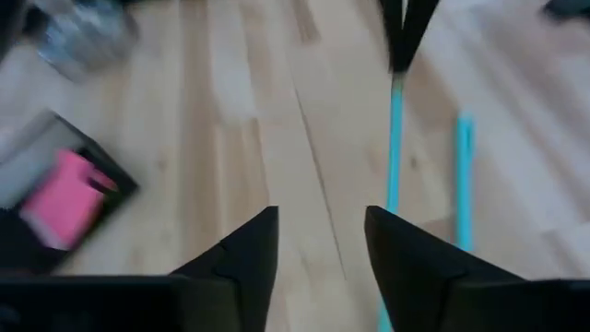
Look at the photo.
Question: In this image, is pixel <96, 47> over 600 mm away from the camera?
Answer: no

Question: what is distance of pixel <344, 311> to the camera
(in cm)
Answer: 19.9 cm

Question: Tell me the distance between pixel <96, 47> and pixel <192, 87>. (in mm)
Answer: 144 mm

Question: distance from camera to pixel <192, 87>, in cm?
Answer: 34.0 cm

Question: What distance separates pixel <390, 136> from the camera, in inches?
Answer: 10.1 in

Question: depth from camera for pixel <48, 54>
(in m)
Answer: 0.375 m

